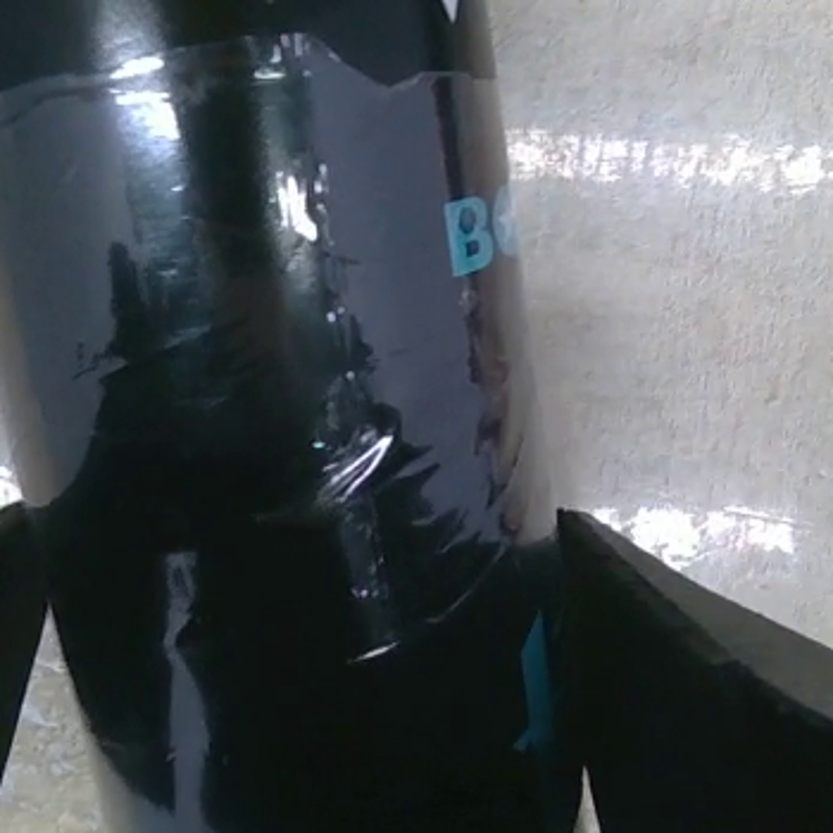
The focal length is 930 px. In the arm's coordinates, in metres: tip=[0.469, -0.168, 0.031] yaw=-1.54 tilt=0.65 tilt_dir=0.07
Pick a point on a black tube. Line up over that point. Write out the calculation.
Black tube: at (201, 27)
Going straight down, the gripper lands at: (299, 522)
Error right in the image ≈ -0.006 m
Error up in the image ≈ 0.066 m
Image right, in the arm's axes = (cos(yaw), sin(yaw)) = (cos(-1.54), sin(-1.54)) = (0.031, -1.000)
Image up, in the arm's axes = (-sin(yaw), cos(yaw)) = (1.000, 0.031)
Move = error right × image right + error up × image up = -0.006 × (0.031, -1.000) + 0.066 × (1.000, 0.031) = (0.066, 0.008) m
New position = tip + move = (0.469, -0.168) + (0.066, 0.008) = (0.535, -0.160) m
Distance to move = √(0.066² + 0.008²) = 0.066 m
Lined up already (within 0.02 m)? 0.066 ≥ 0.02, so no
